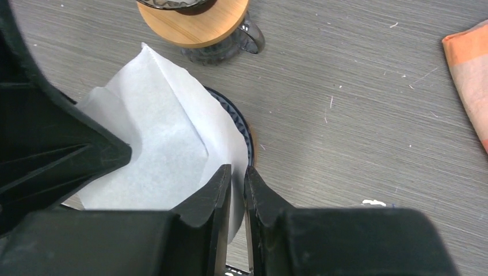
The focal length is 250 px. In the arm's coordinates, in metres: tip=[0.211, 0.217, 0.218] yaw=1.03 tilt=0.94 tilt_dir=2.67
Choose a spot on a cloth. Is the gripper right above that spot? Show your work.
Cloth: at (465, 44)
Where the gripper would land: (235, 171)
Error right in the image ≈ 0.273 m
Error up in the image ≈ 0.149 m
Image right, in the arm's axes = (cos(yaw), sin(yaw)) = (cos(1.03), sin(1.03)) = (0.515, 0.857)
Image up, in the arm's axes = (-sin(yaw), cos(yaw)) = (-0.857, 0.515)
Move = error right × image right + error up × image up = 0.273 × (0.515, 0.857) + 0.149 × (-0.857, 0.515) = (0.013, 0.311) m
Goal = tip + move = (0.211, 0.217) + (0.013, 0.311) = (0.224, 0.528) m
Distance to move = √(0.013² + 0.311²) = 0.311 m
Lined up (within 0.02 m)? 0.311 ≥ 0.02, so no
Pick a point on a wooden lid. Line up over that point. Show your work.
Wooden lid: at (195, 31)
Where the gripper would land: (235, 171)
Error right in the image ≈ -0.050 m
Error up in the image ≈ 0.136 m
Image right, in the arm's axes = (cos(yaw), sin(yaw)) = (cos(1.03), sin(1.03)) = (0.515, 0.857)
Image up, in the arm's axes = (-sin(yaw), cos(yaw)) = (-0.857, 0.515)
Move = error right × image right + error up × image up = -0.050 × (0.515, 0.857) + 0.136 × (-0.857, 0.515) = (-0.142, 0.027) m
Goal = tip + move = (0.211, 0.217) + (-0.142, 0.027) = (0.069, 0.244) m
Distance to move = √((-0.142)² + 0.027²) = 0.145 m
Lined up already (within 0.02 m)? 0.145 ≥ 0.02, so no
